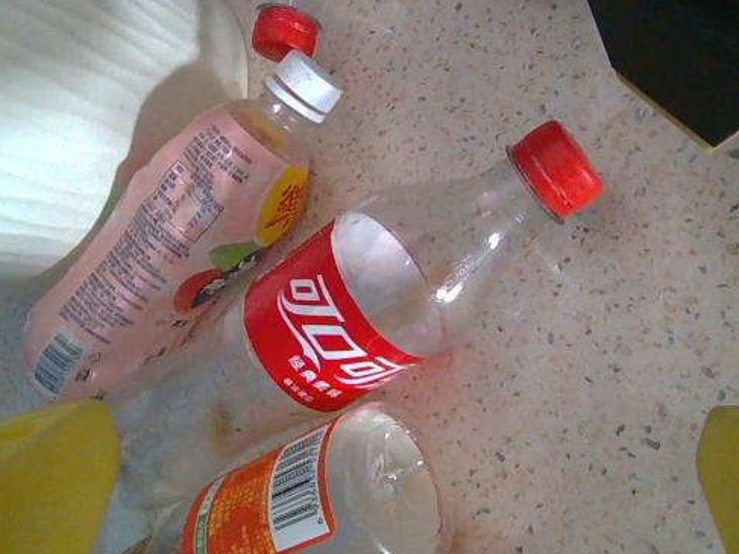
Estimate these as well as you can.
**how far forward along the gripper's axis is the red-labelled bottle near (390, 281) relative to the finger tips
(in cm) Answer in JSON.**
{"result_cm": 10.2}

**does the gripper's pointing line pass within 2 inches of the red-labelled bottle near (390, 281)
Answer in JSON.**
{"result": true}

